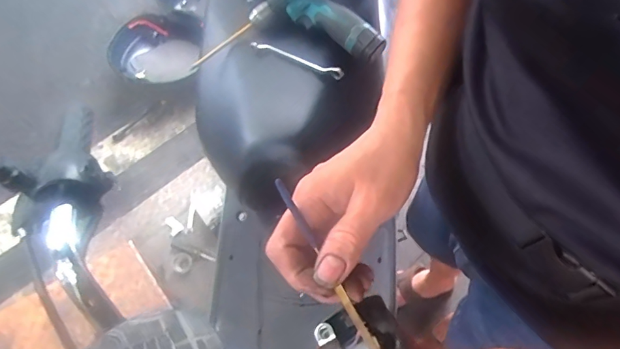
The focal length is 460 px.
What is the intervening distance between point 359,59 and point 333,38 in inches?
2.24

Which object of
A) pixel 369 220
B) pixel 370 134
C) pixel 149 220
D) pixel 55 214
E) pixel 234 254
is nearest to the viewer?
pixel 369 220

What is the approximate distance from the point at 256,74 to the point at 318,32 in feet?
0.398

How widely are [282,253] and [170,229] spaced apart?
3.941 feet

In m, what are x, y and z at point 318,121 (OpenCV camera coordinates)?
(0.015, -0.087, 0.730)

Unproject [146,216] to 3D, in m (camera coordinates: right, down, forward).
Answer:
(-0.477, 0.119, 1.446)

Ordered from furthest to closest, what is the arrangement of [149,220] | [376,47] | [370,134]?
[149,220] > [376,47] > [370,134]

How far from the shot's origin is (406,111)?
1.059 feet

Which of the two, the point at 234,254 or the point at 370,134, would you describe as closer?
the point at 370,134

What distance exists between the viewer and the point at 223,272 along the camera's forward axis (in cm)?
105.2

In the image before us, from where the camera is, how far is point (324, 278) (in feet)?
0.930

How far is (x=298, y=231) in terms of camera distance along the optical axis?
292 mm

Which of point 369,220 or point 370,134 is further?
point 370,134

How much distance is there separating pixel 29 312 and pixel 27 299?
1.40 inches

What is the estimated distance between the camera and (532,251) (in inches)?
11.37

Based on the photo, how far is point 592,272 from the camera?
0.848 ft

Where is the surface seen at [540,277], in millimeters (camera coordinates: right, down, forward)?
(159, 71, 303)

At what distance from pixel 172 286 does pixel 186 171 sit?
36.1 cm

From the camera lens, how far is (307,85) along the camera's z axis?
2.394 ft

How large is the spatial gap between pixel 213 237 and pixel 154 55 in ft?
2.146

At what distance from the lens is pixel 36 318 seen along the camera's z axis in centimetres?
124.9

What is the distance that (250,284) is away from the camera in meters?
1.048
